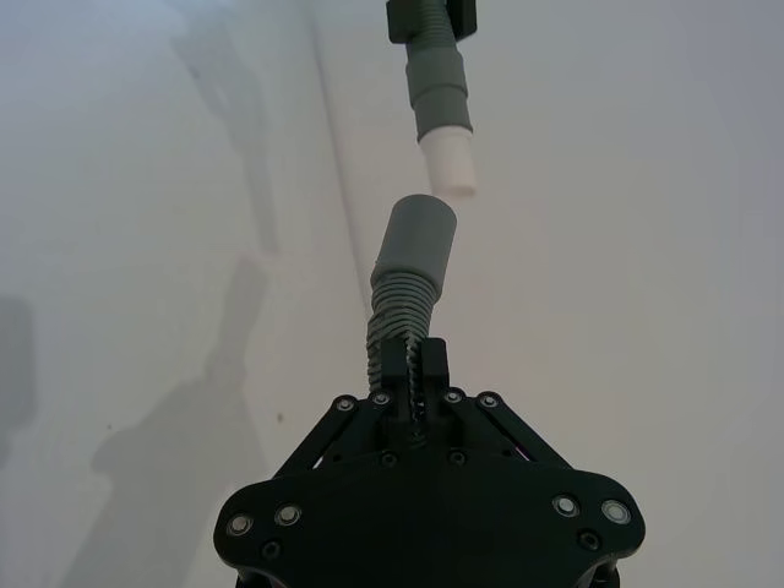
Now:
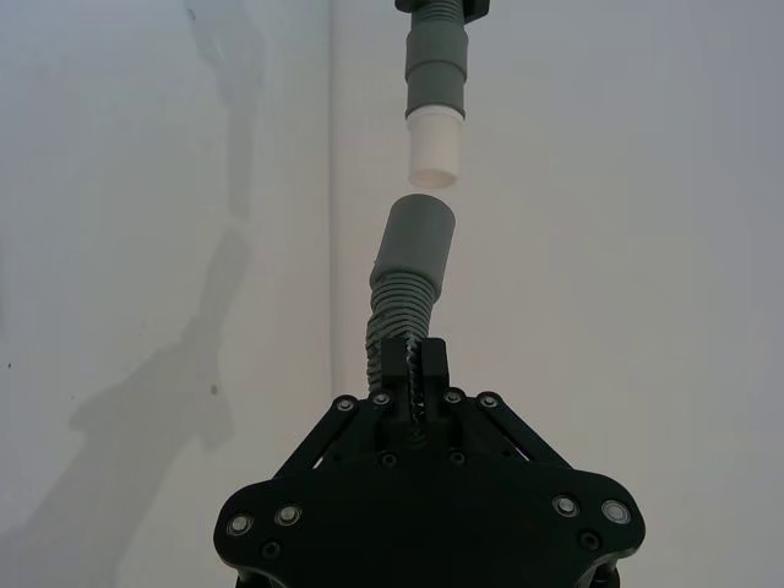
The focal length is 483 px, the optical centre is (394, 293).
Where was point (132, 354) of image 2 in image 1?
[205, 402]
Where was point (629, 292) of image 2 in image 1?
[649, 258]
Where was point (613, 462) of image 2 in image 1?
[663, 425]
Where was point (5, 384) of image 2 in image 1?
[108, 448]
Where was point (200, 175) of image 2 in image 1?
[230, 225]
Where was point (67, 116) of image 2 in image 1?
[111, 197]
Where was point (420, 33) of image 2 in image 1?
[419, 62]
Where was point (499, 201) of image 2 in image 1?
[506, 192]
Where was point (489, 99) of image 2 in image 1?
[479, 96]
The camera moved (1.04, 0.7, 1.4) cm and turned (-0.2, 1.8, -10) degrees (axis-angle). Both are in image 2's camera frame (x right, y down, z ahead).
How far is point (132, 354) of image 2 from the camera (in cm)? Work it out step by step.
Match in image 1: (205, 402)
Lens distortion: small
Without the rotation = (205, 402) rotated by (0.2, -1.8, 10) degrees = (171, 365)
Parallax in x = 171 - 132 = 39 px
Pixels from centre = 171 - 394 = -223 px
Depth = (focal length · move right - pixels from centre · move ahead) / parallax = (483 · 1.04 - (-223) · 1.4) / 39 = (502.32 - (-312.2)) / 39 = 814.52 / 39 = 20.9 cm
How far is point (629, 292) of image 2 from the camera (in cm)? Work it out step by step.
Match in image 1: (649, 258)
Lens distortion: small
Without the rotation = (649, 258) rotated by (0.2, -1.8, 10) degrees = (632, 300)
Parallax in y = 300 - 292 = 8 px, too small to triangulate
Depth ≈ 41.8 cm
